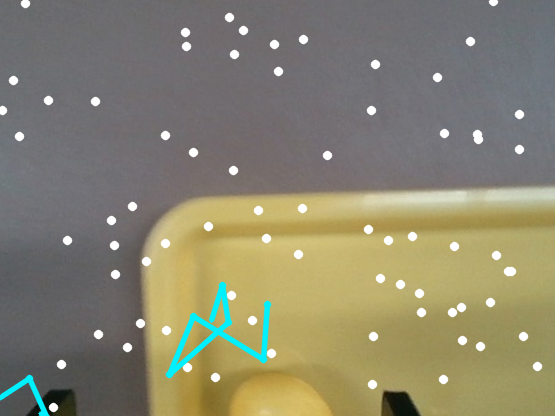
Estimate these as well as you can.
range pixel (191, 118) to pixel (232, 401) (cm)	16
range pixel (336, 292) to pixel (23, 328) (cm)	18
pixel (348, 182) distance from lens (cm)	30
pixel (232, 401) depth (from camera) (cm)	29
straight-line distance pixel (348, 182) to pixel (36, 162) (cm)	18
